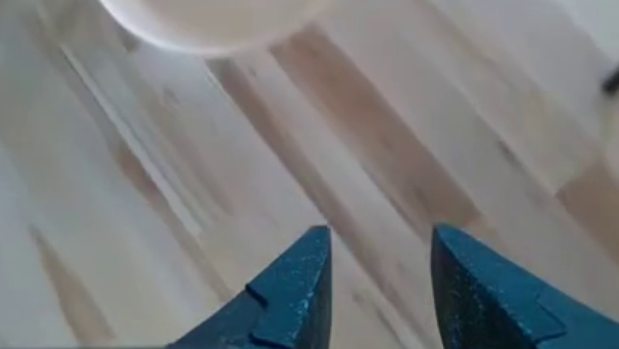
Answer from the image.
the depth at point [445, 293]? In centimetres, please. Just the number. 9.0
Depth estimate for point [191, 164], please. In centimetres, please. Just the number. 38.6
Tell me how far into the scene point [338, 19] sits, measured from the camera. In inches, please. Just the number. 14.6
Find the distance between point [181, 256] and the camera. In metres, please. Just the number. 0.382
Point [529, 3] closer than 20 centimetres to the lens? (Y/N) N
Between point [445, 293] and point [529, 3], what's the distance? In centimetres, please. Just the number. 31.6
